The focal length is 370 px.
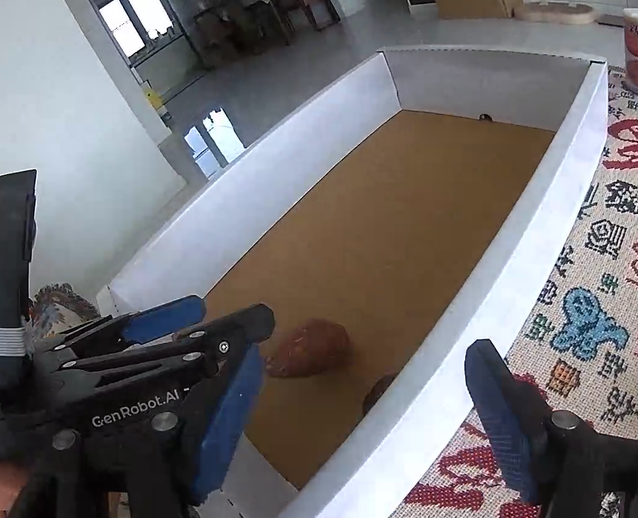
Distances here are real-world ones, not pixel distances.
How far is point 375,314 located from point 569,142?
0.665 ft

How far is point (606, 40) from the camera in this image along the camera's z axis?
4.595 feet

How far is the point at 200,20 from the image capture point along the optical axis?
434.7 centimetres

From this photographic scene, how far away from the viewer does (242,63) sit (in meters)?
4.081

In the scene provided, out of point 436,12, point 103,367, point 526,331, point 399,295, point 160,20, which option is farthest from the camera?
point 160,20

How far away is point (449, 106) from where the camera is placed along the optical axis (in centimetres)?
44.8

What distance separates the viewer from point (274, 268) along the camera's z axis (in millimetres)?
398

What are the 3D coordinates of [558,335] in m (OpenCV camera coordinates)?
(0.170, 0.057, 0.224)

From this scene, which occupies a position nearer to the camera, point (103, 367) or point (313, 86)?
point (103, 367)

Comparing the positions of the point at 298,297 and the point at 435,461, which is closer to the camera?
the point at 435,461

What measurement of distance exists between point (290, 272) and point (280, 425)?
160 mm

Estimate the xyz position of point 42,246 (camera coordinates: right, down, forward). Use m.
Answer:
(-1.481, -0.055, 1.583)

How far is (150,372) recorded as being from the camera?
0.367ft

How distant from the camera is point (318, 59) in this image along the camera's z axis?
2.903 metres

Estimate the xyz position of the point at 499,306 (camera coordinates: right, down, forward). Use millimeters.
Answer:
(97, 27, 185)

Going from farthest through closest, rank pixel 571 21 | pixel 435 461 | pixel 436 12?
pixel 436 12 → pixel 571 21 → pixel 435 461

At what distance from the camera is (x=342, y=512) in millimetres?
148

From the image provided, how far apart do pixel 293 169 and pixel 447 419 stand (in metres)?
0.337

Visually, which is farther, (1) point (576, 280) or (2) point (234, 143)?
(2) point (234, 143)

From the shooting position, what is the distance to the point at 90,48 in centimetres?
138.2

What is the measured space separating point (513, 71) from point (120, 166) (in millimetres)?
1934

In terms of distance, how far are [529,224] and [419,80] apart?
0.353 metres

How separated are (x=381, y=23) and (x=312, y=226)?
3450 millimetres
